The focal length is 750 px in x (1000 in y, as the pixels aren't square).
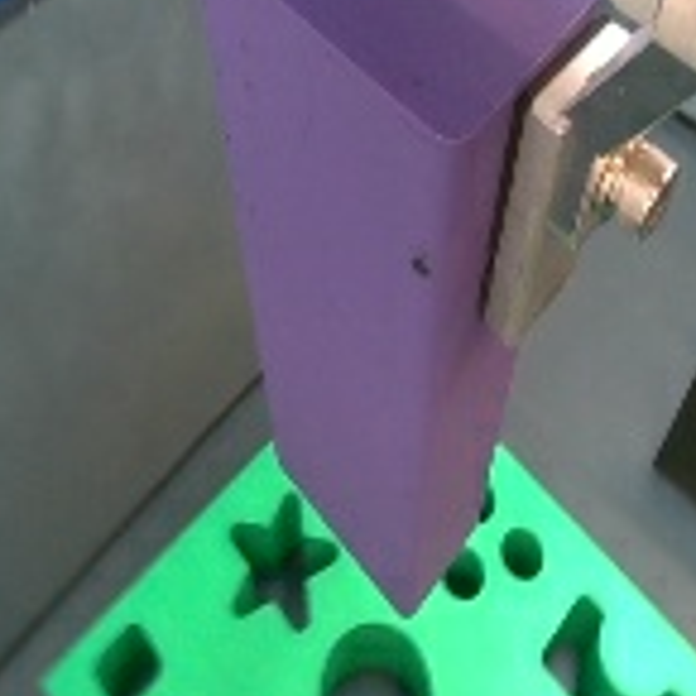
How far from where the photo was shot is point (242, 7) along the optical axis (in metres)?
0.131

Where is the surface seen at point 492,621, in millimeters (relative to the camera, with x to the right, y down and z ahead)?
(69, 98, 365)

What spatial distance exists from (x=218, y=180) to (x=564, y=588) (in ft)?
0.866

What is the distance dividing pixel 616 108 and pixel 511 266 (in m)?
0.032

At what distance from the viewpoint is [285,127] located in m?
0.140

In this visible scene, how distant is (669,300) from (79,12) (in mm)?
401

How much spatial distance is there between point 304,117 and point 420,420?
0.055 m

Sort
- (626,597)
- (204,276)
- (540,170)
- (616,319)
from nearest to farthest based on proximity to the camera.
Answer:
(540,170), (626,597), (204,276), (616,319)

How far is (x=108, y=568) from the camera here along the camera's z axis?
430 mm

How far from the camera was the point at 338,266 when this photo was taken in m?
0.152

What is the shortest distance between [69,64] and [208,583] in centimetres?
22.5

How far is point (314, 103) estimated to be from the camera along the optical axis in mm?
128

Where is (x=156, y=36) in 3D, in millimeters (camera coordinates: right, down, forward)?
(-113, -138, 436)

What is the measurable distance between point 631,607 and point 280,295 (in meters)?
0.261

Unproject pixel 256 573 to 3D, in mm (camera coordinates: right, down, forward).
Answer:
(-50, 93, 421)

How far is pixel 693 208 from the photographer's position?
1.809ft

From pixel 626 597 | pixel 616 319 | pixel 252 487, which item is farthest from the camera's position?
pixel 616 319

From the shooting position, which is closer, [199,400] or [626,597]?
[626,597]

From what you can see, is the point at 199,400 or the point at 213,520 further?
the point at 199,400

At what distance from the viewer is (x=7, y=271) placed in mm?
396

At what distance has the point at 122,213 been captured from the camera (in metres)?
0.429

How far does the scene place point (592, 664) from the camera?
370 millimetres

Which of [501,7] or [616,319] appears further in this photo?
[616,319]
